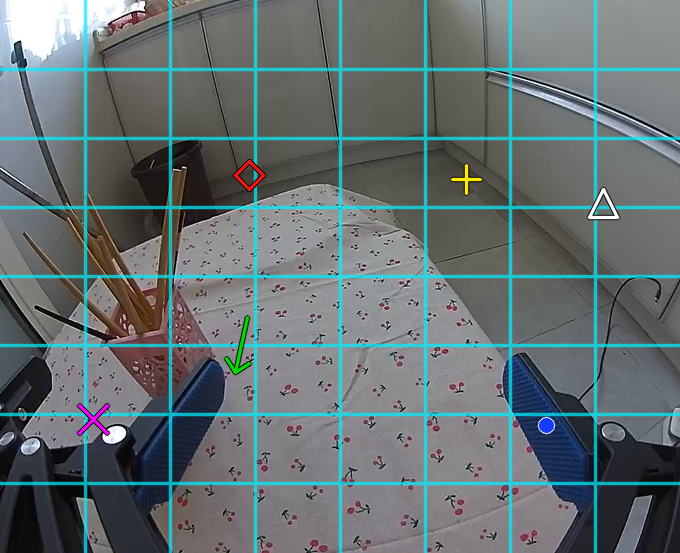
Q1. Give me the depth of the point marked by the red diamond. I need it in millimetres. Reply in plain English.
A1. The depth of the point marked by the red diamond is 1288 mm.

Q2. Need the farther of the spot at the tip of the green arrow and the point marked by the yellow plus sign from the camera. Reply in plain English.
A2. Seen from the camera, of the spot at the tip of the green arrow and the point marked by the yellow plus sign the further one is the point marked by the yellow plus sign.

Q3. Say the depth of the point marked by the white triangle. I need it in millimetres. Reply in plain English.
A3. The estimated depth of the point marked by the white triangle from the camera is 556 mm.

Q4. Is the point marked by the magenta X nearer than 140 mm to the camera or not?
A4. no

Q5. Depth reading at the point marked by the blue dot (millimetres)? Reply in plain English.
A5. The distance from the camera to the point marked by the blue dot is 77 mm.

